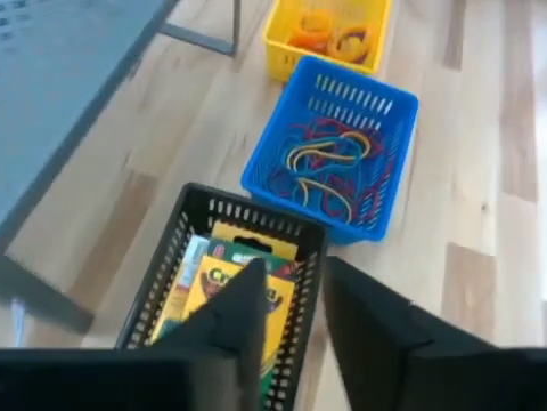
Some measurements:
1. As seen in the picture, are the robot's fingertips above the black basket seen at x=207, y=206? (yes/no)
no
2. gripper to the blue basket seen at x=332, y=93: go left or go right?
right
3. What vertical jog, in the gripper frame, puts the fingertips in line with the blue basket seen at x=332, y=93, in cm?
3.9 up
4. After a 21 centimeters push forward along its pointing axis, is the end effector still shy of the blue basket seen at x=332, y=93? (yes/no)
yes
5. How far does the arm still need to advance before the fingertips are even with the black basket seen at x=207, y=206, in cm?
17.2
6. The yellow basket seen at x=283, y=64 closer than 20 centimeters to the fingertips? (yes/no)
no
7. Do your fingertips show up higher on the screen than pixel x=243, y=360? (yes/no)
yes
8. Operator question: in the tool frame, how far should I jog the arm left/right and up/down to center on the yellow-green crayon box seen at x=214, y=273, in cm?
4.7 left / 8.2 down
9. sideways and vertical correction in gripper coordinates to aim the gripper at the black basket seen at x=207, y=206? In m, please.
0.054 left / 0.040 down
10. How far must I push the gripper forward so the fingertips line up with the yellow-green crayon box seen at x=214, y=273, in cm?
14.3
